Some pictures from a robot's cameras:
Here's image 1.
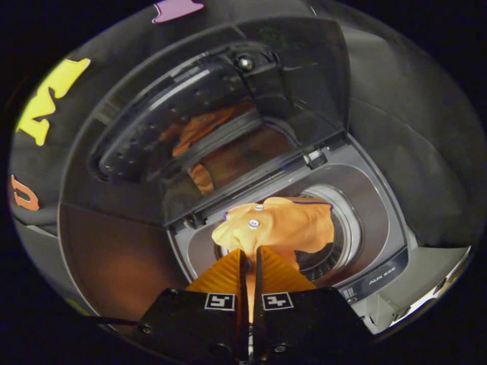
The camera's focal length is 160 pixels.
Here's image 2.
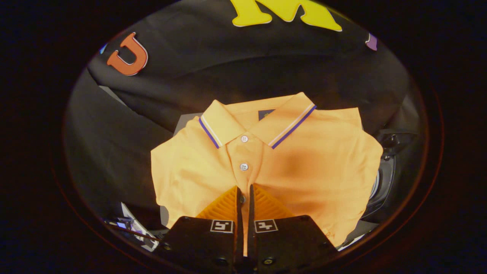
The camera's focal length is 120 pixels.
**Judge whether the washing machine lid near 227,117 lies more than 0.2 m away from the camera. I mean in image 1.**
No.

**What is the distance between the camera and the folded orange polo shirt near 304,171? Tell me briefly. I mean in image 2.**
Its depth is about 0.129 m.

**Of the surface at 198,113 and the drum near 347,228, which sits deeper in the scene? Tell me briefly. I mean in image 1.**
The farther one is the drum near 347,228.

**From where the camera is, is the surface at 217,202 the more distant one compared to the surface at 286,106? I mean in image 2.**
No.

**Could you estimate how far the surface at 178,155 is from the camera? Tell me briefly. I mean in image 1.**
Close to 0.162 m.

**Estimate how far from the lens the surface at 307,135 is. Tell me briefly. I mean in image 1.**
I'd say 0.209 m.

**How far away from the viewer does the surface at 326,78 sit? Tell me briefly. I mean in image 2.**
Depth: 0.432 m.

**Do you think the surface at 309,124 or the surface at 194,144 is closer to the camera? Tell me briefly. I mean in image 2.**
The surface at 309,124 is in front.

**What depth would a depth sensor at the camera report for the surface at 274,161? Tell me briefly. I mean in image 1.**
Approximately 0.230 m.

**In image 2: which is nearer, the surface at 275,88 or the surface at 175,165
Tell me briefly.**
That's the surface at 175,165.

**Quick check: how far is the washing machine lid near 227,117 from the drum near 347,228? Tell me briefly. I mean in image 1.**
Just about 0.248 m.

